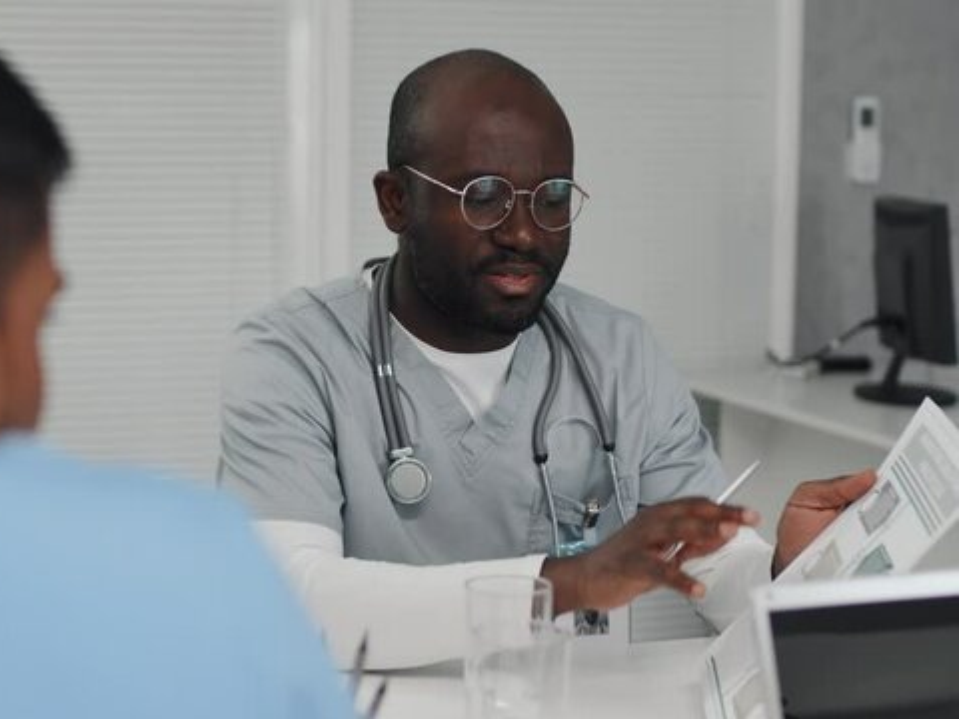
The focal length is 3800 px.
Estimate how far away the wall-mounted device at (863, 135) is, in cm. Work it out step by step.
Edge pixels: (863, 95), (863, 184)
Physical size ≈ 12.1 cm
Size in pixels = 184 − 95 = 89 px
Depth = focal length × physical size ÷ size in pixels = 3800 × 12.1 ÷ 89 = 516.6 cm
